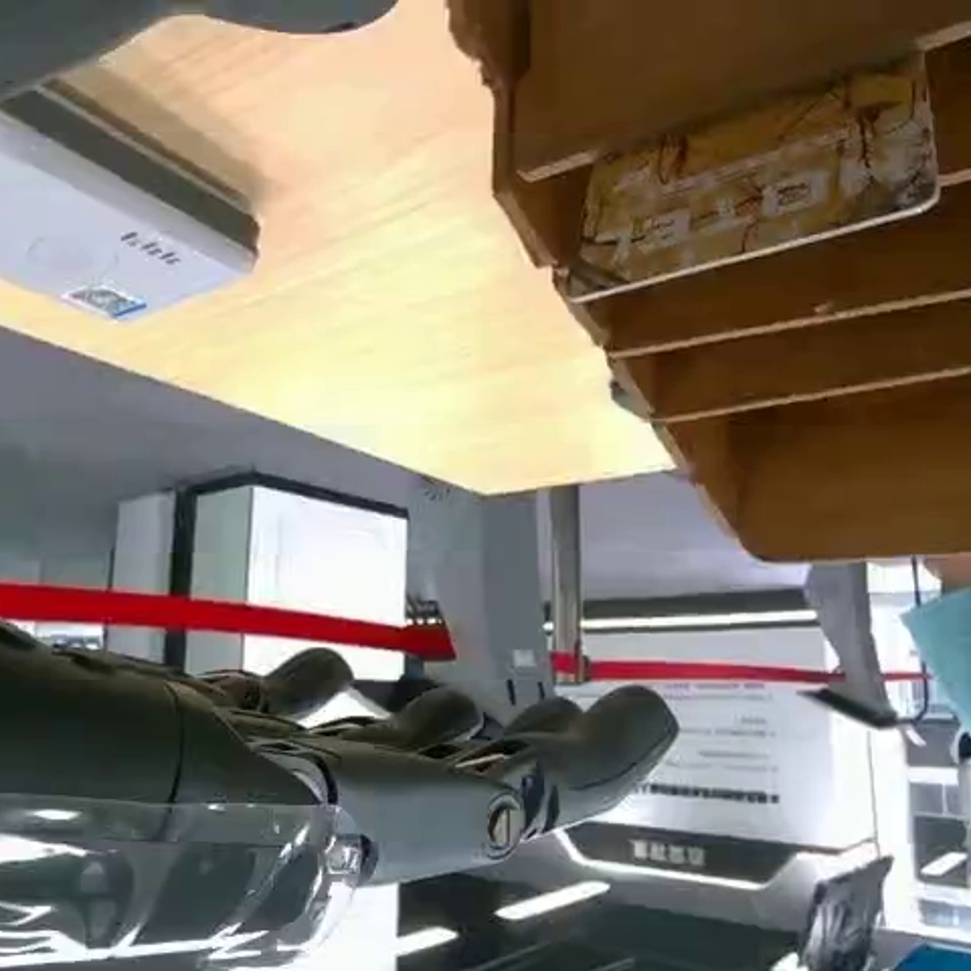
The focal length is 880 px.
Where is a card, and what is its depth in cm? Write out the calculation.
Location: (763, 183)
Opposite edges: (584, 224), (932, 131)
Size in the image = √((932 − 584)² + (224 − 131)²) = 360 px
Actual size ≈ 5.3 cm
Depth = focal length × actual size / size in the image = 880 × 5.3 / 360 = 13.0 cm
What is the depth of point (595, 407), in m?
0.522
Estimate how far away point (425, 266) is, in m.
0.359
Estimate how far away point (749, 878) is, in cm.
455.8
